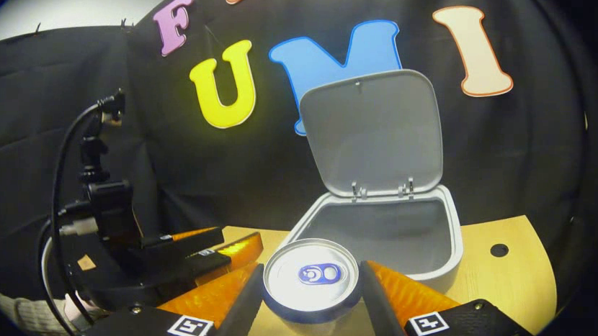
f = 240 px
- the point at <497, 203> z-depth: 58 cm.
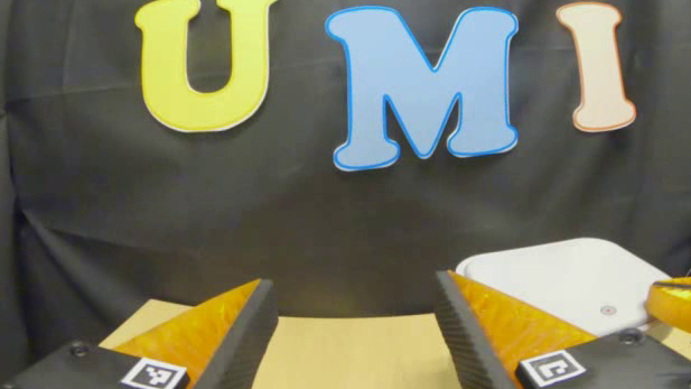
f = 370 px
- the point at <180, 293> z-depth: 68 cm.
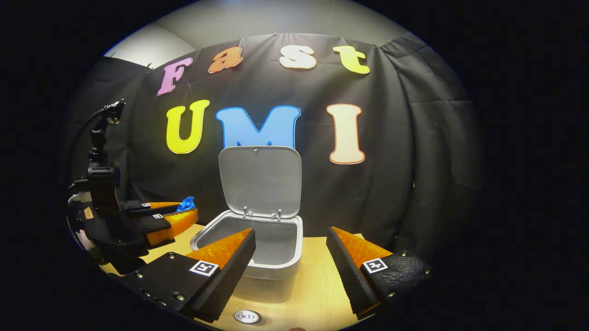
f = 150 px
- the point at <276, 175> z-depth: 38 cm.
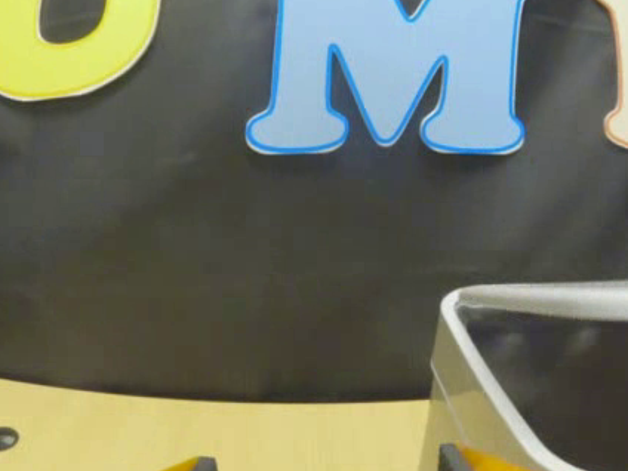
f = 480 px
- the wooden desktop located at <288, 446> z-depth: 57 cm.
